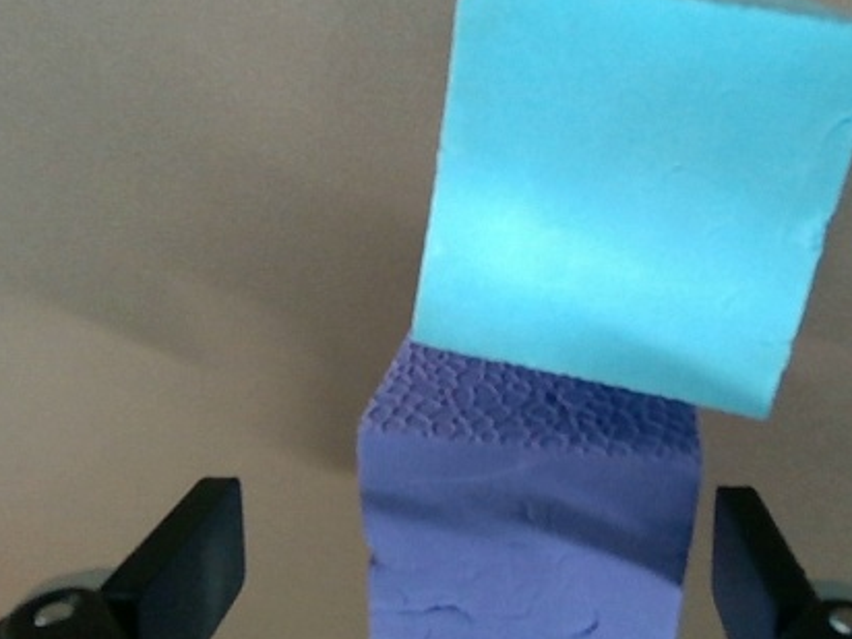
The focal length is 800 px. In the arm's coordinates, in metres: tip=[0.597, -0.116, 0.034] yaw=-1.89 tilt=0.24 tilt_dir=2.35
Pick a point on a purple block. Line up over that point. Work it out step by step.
Purple block: at (530, 495)
Going straight down, the gripper lands at: (479, 526)
Offset right in the picture ≈ 0.013 m
Offset up in the picture ≈ 0.022 m
Picture right, in the arm's axes = (cos(yaw), sin(yaw)) = (cos(-1.89), sin(-1.89)) = (-0.314, -0.949)
Picture up, in the arm's axes = (-sin(yaw), cos(yaw)) = (0.949, -0.314)
Move = offset right * picture right + offset up * picture up = 0.013 * (-0.314, -0.949) + 0.022 * (0.949, -0.314) = (0.017, -0.019) m
Target = tip + move = (0.597, -0.116) + (0.017, -0.019) = (0.614, -0.135) m
Length of the move = sqrt(0.017^2 + (-0.019)^2) = 0.025 m
Lined up to begin with (within 0.02 m)? 0.025 >= 0.02, so no
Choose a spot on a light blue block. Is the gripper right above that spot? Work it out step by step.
Light blue block: at (650, 133)
Going straight down, the gripper lands at: (479, 526)
Offset right in the picture ≈ 0.032 m
Offset up in the picture ≈ 0.086 m
Picture right, in the arm's axes = (cos(yaw), sin(yaw)) = (cos(-1.89), sin(-1.89)) = (-0.314, -0.949)
Picture up, in the arm's axes = (-sin(yaw), cos(yaw)) = (0.949, -0.314)
Move = offset right * picture right + offset up * picture up = 0.032 * (-0.314, -0.949) + 0.086 * (0.949, -0.314) = (0.072, -0.057) m
Target = tip + move = (0.597, -0.116) + (0.072, -0.057) = (0.669, -0.173) m
Length of the move = sqrt(0.072^2 + (-0.057)^2) = 0.092 m
Lined up (within 0.02 m)? 0.092 >= 0.02, so no
